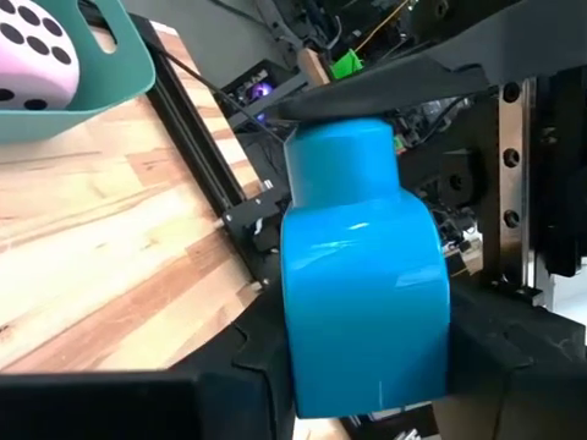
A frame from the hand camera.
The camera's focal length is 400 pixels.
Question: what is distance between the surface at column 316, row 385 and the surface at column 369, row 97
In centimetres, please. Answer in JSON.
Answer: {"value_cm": 6.4}

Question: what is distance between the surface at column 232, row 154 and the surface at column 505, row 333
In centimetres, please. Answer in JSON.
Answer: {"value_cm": 68.9}

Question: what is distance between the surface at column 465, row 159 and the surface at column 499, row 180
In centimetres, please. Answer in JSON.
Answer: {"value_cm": 1.5}

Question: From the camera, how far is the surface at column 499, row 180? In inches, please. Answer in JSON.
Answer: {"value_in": 5.1}

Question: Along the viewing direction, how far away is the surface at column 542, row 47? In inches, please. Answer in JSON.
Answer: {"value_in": 3.7}

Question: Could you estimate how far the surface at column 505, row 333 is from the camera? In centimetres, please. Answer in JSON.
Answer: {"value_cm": 6.7}

